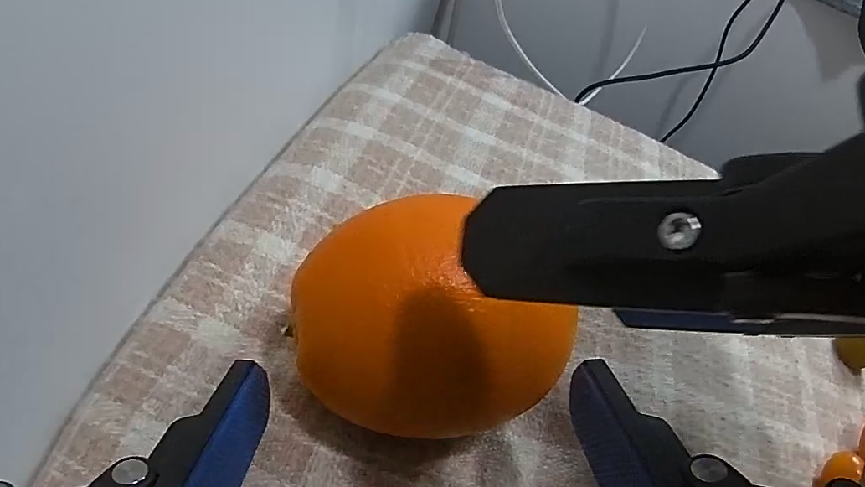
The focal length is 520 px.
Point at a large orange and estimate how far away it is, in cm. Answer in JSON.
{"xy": [399, 342], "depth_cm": 11.0}
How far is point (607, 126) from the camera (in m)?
0.303
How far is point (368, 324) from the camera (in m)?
0.111
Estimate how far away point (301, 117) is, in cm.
22.4
